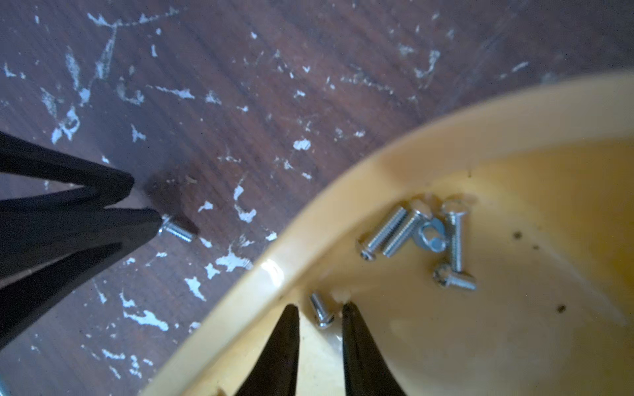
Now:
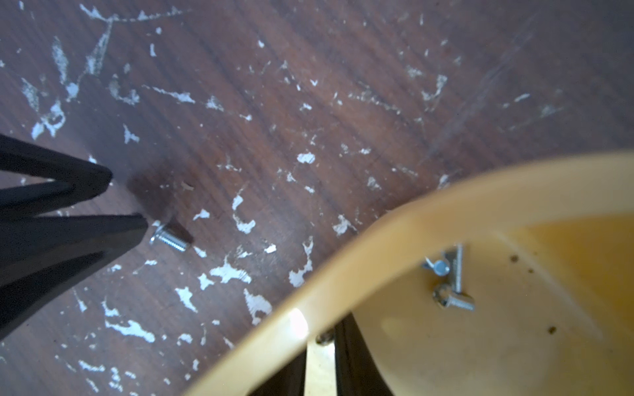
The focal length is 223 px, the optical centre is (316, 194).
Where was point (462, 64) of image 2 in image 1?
[455, 37]
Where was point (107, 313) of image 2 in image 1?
[125, 304]
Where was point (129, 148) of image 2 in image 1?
[137, 147]
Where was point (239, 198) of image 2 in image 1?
[239, 188]
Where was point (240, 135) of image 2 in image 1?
[238, 126]
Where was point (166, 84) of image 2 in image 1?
[168, 82]
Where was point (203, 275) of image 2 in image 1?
[210, 265]
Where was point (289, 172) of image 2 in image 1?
[286, 160]
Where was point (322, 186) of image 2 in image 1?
[318, 172]
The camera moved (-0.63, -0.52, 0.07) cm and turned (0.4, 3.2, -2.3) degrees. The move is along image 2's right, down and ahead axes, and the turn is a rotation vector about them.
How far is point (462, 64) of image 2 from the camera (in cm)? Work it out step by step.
Same point in image 1: (455, 37)
Lens distortion: small, but non-square pixels can throw off triangulation
Depth ≈ 7.9 cm
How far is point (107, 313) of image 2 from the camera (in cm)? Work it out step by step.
Same point in image 1: (125, 304)
Lens distortion: small, but non-square pixels can throw off triangulation
Depth ≈ 12.6 cm
